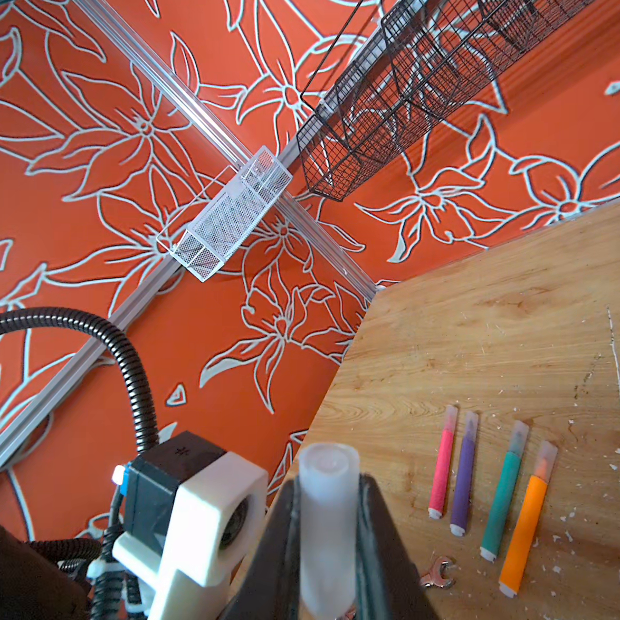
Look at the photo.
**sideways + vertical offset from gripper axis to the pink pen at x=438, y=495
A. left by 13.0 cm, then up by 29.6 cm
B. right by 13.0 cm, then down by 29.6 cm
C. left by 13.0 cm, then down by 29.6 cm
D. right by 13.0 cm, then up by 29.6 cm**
B

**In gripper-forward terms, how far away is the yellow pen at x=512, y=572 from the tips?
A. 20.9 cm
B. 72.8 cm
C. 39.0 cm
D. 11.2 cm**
D

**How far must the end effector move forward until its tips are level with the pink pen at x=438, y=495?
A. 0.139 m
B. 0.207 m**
B

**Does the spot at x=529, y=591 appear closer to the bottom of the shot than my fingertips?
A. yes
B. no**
A

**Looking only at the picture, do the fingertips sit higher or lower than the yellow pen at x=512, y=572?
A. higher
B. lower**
A

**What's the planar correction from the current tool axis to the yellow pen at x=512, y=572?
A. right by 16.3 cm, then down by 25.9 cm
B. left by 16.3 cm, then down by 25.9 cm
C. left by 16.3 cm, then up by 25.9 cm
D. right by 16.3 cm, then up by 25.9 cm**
A

